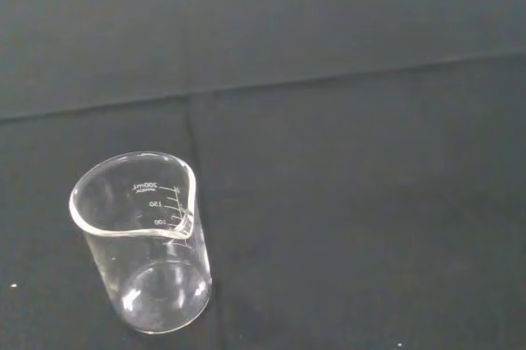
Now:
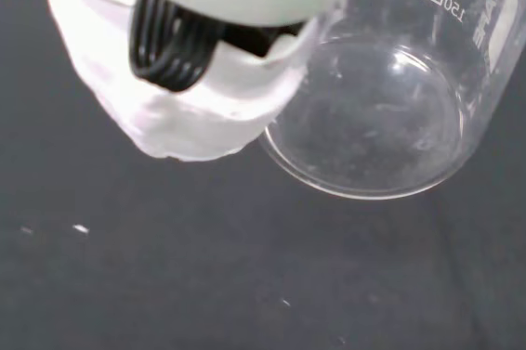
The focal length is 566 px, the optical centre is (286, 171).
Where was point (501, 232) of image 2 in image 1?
[243, 238]
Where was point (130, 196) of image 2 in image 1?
[36, 261]
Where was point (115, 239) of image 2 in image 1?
[30, 287]
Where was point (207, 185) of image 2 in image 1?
[79, 245]
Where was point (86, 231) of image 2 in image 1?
[15, 286]
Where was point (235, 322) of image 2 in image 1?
[94, 316]
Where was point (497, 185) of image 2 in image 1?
[247, 209]
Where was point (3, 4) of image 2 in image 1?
out of view
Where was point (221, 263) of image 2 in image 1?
[87, 287]
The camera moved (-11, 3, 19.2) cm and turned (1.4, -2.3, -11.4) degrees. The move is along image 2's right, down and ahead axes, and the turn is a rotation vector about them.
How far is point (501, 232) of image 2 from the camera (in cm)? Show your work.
Same point in image 1: (243, 238)
Lens distortion: small
With the camera's turn undone = (243, 238) rotated by (-1.4, 2.3, 11.4) degrees = (252, 244)
Disparity in x = 252 − 501 = -249 px
Pixels from centre = 252 − 286 = -34 px
Depth = (focal length × move right − pixels from centre × move ahead) / disparity = (566 × (-11) − (-34) × 19.2) / (-249) = (-6226 − (-652.8)) / (-249) = -5573.2 / (-249) = 22.4 cm
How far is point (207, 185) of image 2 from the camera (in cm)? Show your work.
Same point in image 1: (79, 245)
Lens distortion: small
With the camera's turn undone = (79, 245) rotated by (-1.4, 2.3, 11.4) degrees = (92, 218)
Disparity in x = 92 − 207 = -115 px
Pixels from centre = 92 − 286 = -194 px
Depth = (focal length × move right − pixels from centre × move ahead) / disparity = (566 × (-11) − (-194) × 19.2) / (-115) = (-6226 − (-3724.8)) / (-115) = -2501.2 / (-115) = 21.7 cm
